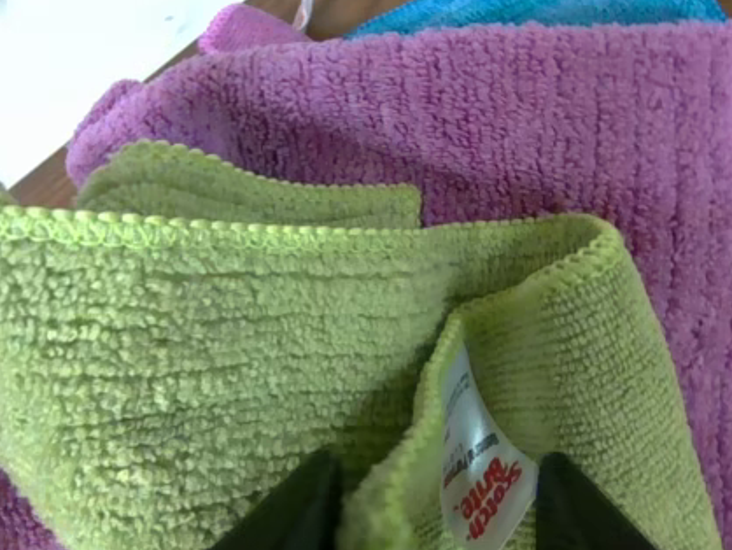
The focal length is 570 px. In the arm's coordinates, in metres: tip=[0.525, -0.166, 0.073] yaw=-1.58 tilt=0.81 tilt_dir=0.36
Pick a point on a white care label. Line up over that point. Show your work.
White care label: at (489, 475)
Where the gripper would land: (452, 496)
Offset right in the picture ≈ 0.007 m
Offset up in the picture ≈ 0.004 m
Picture right, in the arm's axes = (cos(yaw), sin(yaw)) = (cos(-1.58), sin(-1.58)) = (-0.009, -1.000)
Picture up, in the arm's axes = (-sin(yaw), cos(yaw)) = (1.000, -0.009)
Move = offset right × picture right + offset up × picture up = 0.007 × (-0.009, -1.000) + 0.004 × (1.000, -0.009) = (0.004, -0.007) m
Goal = tip + move = (0.525, -0.166) + (0.004, -0.007) = (0.529, -0.173) m
Distance to move = √(0.004² + (-0.007)²) = 0.008 m
Already lined up (within 0.02 m)? 0.008 < 0.02, so yes
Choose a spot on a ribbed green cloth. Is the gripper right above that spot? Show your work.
Ribbed green cloth: at (158, 351)
Where the gripper would land: (452, 496)
Offset right in the picture ≈ -0.029 m
Offset up in the picture ≈ 0.021 m
Picture right, in the arm's axes = (cos(yaw), sin(yaw)) = (cos(-1.58), sin(-1.58)) = (-0.009, -1.000)
Picture up, in the arm's axes = (-sin(yaw), cos(yaw)) = (1.000, -0.009)
Move = offset right × picture right + offset up × picture up = -0.029 × (-0.009, -1.000) + 0.021 × (1.000, -0.009) = (0.021, 0.029) m
Goal = tip + move = (0.525, -0.166) + (0.021, 0.029) = (0.546, -0.137) m
Distance to move = √(0.021² + 0.029²) = 0.036 m
Lined up (within 0.02 m)? 0.036 ≥ 0.02, so no
